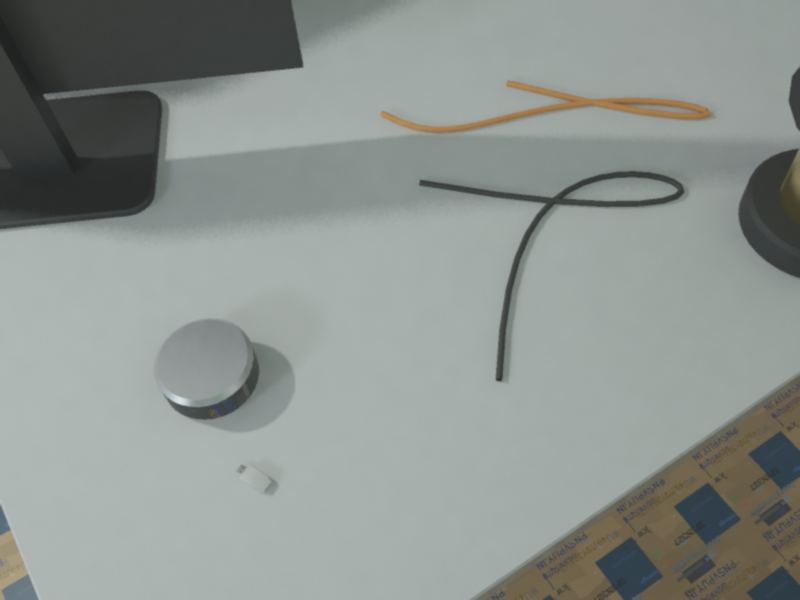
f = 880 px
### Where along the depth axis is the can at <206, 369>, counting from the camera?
0.733m

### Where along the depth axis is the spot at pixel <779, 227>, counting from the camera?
0.778m

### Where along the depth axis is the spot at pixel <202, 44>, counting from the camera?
0.799m

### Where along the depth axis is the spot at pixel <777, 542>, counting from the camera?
1.399m

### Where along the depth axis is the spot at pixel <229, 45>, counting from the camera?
0.803m

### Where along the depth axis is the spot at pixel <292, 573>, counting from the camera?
0.673m

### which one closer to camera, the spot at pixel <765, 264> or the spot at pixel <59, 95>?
The spot at pixel <765, 264>

